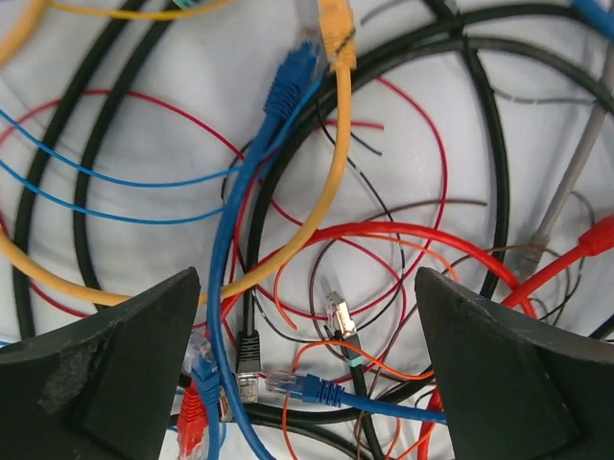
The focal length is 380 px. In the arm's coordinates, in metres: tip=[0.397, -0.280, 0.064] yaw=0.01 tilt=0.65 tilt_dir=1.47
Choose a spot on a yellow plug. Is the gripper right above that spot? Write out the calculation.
Yellow plug: at (336, 52)
Going straight down, the gripper lands at: (300, 254)
Error right in the picture ~ 0.015 m
Error up in the picture ~ 0.088 m
Picture right, in the arm's axes = (cos(yaw), sin(yaw)) = (cos(0.01), sin(0.01)) = (1.000, 0.010)
Picture up, in the arm's axes = (-sin(yaw), cos(yaw)) = (-0.010, 1.000)
Move = error right * picture right + error up * picture up = 0.015 * (1.000, 0.010) + 0.088 * (-0.010, 1.000) = (0.014, 0.088) m
New position = tip + move = (0.397, -0.280) + (0.014, 0.088) = (0.411, -0.192) m
Distance to move = sqrt(0.014**2 + 0.088**2) = 0.089 m
Lined up (within 0.02 m)? 0.089 >= 0.02, so no
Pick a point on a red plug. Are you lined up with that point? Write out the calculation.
Red plug: at (193, 422)
Going straight down, the gripper lands at: (300, 254)
Error right in the picture ~ -0.056 m
Error up in the picture ~ -0.084 m
Picture right, in the arm's axes = (cos(yaw), sin(yaw)) = (cos(0.01), sin(0.01)) = (1.000, 0.010)
Picture up, in the arm's axes = (-sin(yaw), cos(yaw)) = (-0.010, 1.000)
Move = error right * picture right + error up * picture up = -0.056 * (1.000, 0.010) + (-0.084) * (-0.010, 1.000) = (-0.055, -0.085) m
New position = tip + move = (0.397, -0.280) + (-0.055, -0.085) = (0.342, -0.365) m
Distance to move = sqrt((-0.055)**2 + (-0.085)**2) = 0.101 m
Lined up (within 0.02 m)? 0.101 >= 0.02, so no
